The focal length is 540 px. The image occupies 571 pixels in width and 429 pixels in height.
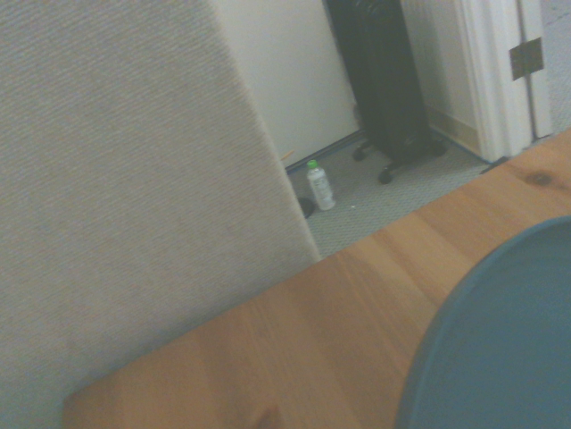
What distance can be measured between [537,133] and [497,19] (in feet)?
1.590

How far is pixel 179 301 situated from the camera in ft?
1.718

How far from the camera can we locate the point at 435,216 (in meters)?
0.516

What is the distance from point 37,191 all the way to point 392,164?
1814mm

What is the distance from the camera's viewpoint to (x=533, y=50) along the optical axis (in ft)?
5.808

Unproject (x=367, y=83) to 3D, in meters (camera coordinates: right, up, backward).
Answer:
(0.311, 0.508, -2.001)

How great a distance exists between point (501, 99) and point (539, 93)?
0.145 metres

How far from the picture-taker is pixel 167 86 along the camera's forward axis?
0.434 m

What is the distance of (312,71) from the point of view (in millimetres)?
2282

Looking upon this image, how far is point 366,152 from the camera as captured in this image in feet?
7.745

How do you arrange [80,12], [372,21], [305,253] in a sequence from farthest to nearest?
1. [372,21]
2. [305,253]
3. [80,12]

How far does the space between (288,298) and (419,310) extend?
0.411ft

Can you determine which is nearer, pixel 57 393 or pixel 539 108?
pixel 57 393

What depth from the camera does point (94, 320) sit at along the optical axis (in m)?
0.498

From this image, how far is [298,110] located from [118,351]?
1.938m

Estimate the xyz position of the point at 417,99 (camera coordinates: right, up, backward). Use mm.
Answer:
(501, 450, -2012)

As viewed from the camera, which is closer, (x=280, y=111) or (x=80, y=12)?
(x=80, y=12)

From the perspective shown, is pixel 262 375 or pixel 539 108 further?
pixel 539 108

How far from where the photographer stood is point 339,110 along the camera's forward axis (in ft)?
7.901

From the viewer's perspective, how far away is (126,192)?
1.505 feet

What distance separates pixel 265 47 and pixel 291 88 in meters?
0.208

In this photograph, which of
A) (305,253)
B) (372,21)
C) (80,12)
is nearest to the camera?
(80,12)

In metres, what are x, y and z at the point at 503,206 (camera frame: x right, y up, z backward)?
(0.199, 0.013, -0.490)
